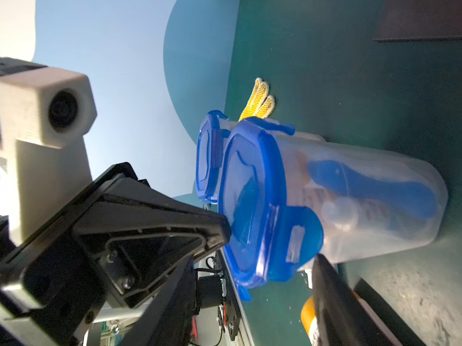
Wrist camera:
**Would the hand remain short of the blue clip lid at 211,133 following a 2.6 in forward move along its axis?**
yep

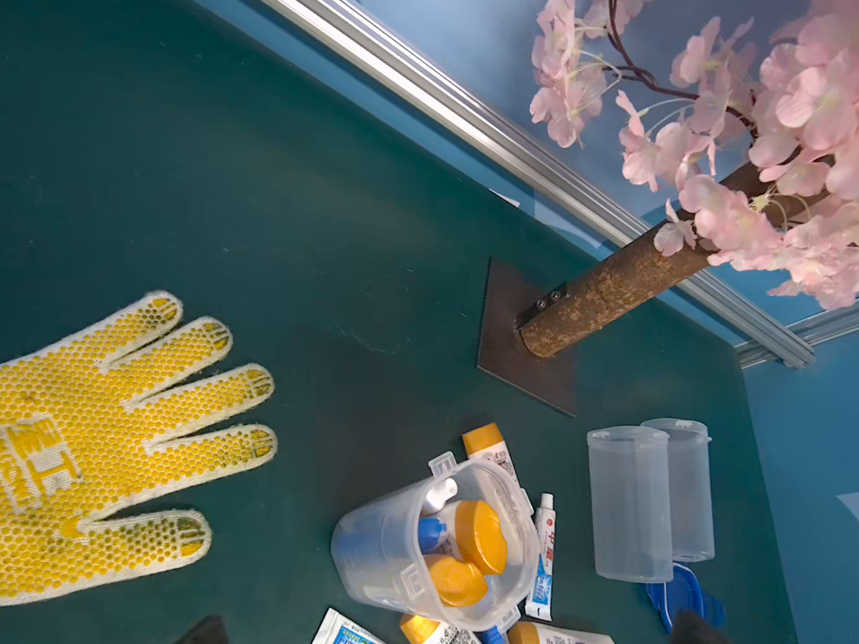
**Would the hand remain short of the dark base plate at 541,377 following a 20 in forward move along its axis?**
nope

